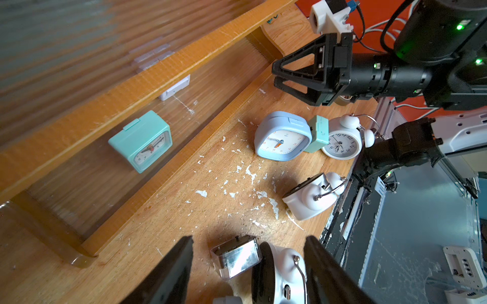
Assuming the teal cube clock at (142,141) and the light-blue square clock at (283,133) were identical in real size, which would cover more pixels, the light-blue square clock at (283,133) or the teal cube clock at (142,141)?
the teal cube clock
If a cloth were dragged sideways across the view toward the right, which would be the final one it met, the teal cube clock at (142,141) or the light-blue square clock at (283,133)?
the light-blue square clock
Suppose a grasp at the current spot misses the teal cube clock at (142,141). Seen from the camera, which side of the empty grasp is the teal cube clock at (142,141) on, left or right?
left
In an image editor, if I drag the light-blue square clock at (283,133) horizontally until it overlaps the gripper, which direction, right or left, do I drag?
left
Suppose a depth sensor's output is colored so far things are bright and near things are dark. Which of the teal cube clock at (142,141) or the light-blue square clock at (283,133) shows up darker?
the teal cube clock
